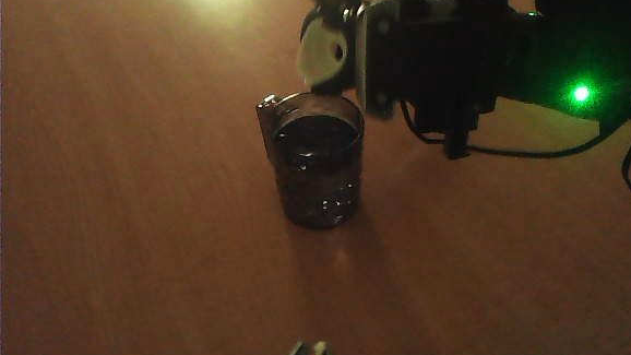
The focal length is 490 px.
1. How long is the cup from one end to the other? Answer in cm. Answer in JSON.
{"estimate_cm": 12.0}
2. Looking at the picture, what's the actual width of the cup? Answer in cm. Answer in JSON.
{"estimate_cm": 7.5}
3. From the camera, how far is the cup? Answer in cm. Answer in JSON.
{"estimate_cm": 38.0}
